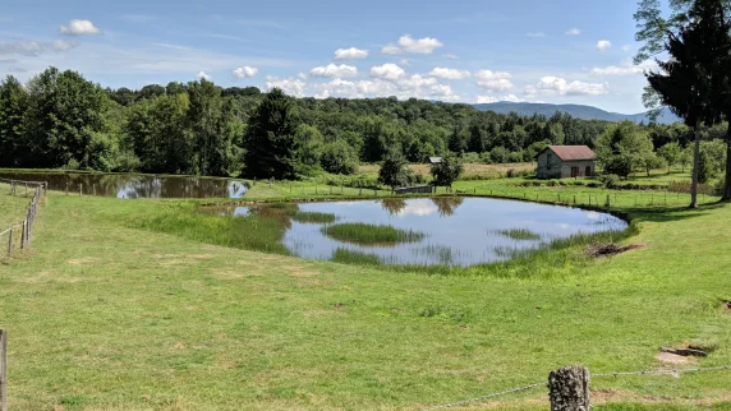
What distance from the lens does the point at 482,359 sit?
12.7m

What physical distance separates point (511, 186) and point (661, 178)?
21687mm

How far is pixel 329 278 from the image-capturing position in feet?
72.4

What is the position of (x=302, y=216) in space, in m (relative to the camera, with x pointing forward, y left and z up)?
(43.54, 5.06, -0.86)

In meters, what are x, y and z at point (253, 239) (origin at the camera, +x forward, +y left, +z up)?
(32.14, 6.60, -2.00)

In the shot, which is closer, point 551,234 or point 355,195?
point 551,234

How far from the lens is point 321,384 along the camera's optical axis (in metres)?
10.7

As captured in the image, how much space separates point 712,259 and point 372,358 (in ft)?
61.0

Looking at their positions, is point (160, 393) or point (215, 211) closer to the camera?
point (160, 393)

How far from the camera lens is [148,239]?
96.6 ft

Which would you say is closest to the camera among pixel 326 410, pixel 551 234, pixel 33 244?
pixel 326 410

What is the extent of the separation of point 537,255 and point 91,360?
22.7 m

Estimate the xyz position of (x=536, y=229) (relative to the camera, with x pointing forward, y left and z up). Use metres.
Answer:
(38.46, -11.92, -1.65)

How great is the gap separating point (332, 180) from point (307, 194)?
2118 centimetres

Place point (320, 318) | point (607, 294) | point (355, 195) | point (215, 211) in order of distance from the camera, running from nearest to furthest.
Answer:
point (320, 318) < point (607, 294) < point (215, 211) < point (355, 195)

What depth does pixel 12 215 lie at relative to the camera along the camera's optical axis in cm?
3276

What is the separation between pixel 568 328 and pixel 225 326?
949cm

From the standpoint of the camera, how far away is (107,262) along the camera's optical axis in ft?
75.3

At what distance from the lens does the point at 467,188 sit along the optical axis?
70.7m

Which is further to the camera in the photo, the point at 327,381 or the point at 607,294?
the point at 607,294

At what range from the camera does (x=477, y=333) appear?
1493cm

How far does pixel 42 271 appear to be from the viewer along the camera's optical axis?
815 inches

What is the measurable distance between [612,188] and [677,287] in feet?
170
